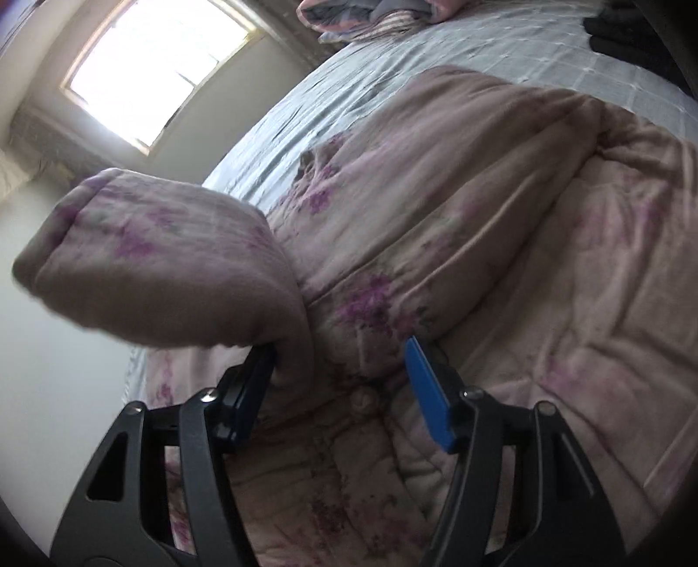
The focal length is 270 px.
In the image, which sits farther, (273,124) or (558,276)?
(273,124)

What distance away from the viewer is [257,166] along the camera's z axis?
0.56 meters

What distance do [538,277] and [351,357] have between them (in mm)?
96

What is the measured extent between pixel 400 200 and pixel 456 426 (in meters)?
0.11

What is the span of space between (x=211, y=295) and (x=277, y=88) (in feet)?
7.51

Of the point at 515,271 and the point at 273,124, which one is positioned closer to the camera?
the point at 515,271

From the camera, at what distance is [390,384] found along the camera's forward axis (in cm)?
12.3

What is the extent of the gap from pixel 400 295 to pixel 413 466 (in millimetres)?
80

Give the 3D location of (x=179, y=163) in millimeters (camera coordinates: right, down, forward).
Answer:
(-1309, -919, 1749)

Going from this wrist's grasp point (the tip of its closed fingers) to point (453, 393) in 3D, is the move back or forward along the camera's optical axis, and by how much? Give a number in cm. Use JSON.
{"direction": "back", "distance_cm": 6.0}

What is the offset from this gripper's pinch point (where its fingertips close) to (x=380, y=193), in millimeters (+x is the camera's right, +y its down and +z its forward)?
(23, -81, 15)

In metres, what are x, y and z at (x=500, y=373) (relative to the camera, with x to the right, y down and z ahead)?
(0.067, 0.041, 0.092)

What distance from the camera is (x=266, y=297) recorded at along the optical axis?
0.323 ft

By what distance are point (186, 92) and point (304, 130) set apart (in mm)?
1975

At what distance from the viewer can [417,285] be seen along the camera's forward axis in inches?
4.38

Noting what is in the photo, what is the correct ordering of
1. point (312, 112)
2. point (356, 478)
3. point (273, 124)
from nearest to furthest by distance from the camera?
point (356, 478)
point (312, 112)
point (273, 124)

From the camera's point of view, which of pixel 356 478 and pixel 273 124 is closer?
pixel 356 478

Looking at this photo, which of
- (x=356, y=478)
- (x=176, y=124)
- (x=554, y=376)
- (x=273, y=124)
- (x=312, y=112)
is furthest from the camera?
(x=176, y=124)

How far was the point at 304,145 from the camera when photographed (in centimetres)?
43.3

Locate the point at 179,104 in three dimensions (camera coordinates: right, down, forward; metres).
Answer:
(-1.317, -1.412, 1.551)

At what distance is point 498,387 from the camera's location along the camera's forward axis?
8.9cm

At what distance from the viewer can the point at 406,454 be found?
9.9 cm

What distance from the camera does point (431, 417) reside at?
0.07m

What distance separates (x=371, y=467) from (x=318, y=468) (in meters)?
0.03

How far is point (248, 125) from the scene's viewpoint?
5.966ft

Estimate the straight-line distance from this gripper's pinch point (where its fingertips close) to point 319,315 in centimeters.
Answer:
1.8

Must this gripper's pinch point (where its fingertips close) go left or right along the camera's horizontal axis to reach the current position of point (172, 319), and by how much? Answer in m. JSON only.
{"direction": "left", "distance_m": 0.054}
